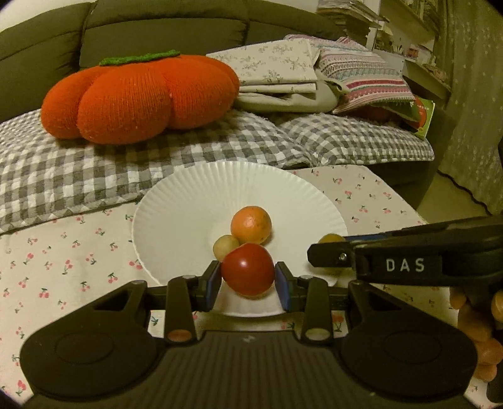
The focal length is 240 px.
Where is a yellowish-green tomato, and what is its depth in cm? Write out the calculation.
Position in the image: (228, 242)
Endpoints: (214, 255), (234, 237)
Apparent size = √((234 - 214)² + (255 - 237)²) = 27 px
Actual size ≈ 2.5 cm
Distance = focal length · actual size / apparent size = 240 · 2.5 / 27 = 22.2 cm
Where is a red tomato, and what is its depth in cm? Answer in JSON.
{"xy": [247, 269], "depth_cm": 13.9}
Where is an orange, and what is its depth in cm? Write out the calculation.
Position in the image: (250, 225)
Endpoints: (231, 223), (271, 225)
Apparent size = √((271 - 231)² + (225 - 223)²) = 40 px
Actual size ≈ 4.0 cm
Distance = focal length · actual size / apparent size = 240 · 4.0 / 40 = 24.0 cm
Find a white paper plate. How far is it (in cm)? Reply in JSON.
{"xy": [189, 209], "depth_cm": 25.5}
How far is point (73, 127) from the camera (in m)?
0.23
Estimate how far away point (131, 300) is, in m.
0.08
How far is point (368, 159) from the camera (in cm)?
45.1
